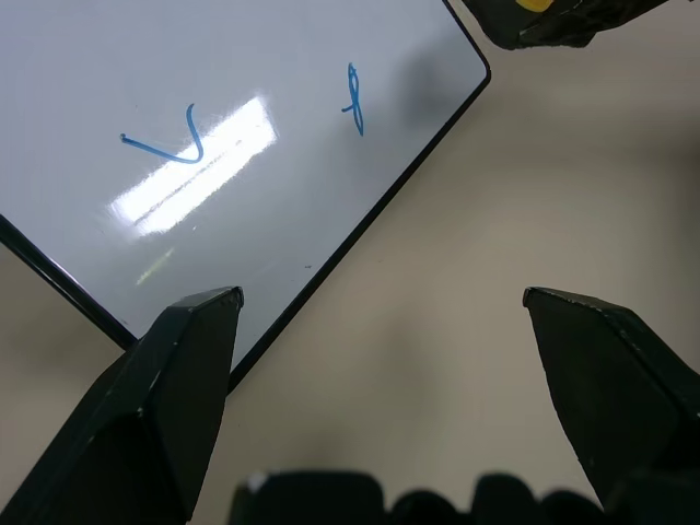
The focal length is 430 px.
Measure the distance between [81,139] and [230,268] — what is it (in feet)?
0.219

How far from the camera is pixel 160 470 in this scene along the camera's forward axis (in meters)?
0.062

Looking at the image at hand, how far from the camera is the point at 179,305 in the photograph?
8.0 centimetres

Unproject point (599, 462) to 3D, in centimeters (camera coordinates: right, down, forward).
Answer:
(4.3, 3.4, 7.4)

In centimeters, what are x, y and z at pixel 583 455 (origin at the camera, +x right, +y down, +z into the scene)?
(4.3, 3.5, 7.8)

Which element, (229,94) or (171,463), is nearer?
(171,463)

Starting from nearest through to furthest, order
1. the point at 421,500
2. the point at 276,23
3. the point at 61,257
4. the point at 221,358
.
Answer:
1. the point at 421,500
2. the point at 221,358
3. the point at 61,257
4. the point at 276,23

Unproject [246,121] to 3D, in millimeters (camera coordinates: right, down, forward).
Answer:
(-43, -61, 182)

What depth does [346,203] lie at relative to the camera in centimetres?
20.8

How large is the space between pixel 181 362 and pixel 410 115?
20.5cm

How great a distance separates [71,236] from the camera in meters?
0.139

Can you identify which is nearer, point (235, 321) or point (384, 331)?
point (235, 321)

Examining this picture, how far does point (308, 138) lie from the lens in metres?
0.199

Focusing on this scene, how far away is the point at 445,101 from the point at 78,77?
0.187m

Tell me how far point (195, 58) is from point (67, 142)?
0.206 feet

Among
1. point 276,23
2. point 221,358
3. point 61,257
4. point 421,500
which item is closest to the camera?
point 421,500

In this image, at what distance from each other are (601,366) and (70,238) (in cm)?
15.1

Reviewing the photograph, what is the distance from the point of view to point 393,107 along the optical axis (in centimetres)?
23.0

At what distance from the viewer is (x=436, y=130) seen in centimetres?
24.8

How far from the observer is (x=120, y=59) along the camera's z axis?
158 mm

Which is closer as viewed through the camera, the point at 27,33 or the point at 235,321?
the point at 235,321

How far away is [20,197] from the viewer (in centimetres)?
13.3

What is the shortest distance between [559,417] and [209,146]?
151 mm
